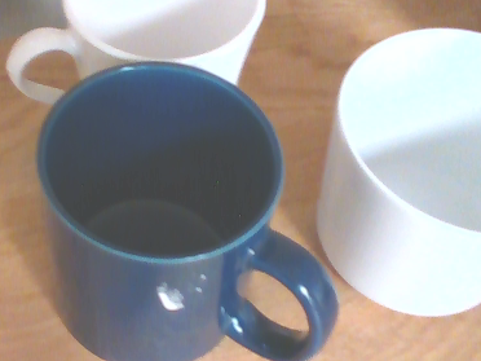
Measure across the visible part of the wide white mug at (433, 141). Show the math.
Real size ≈ 11.6 cm
Endpoints: (433, 29), (433, 316)
Apparent size = 316 - 29 = 287 px
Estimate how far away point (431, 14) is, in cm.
43.1
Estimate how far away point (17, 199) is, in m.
0.35
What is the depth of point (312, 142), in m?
0.38
